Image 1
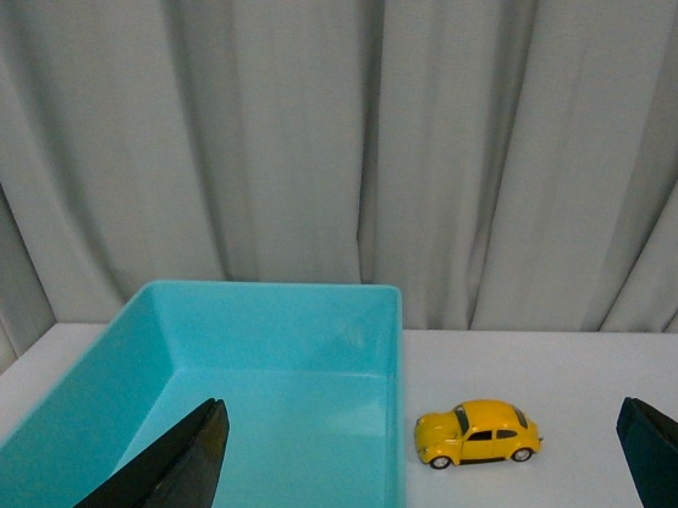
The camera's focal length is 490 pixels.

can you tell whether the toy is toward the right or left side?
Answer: right
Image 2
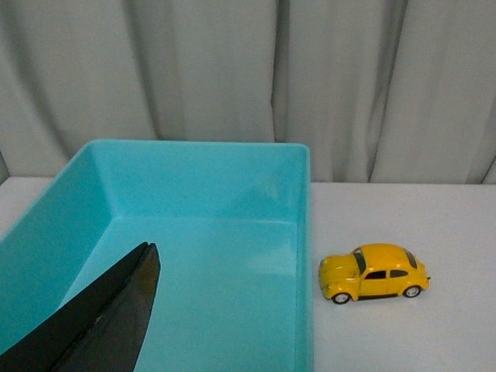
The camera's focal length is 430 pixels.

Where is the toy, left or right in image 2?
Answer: right
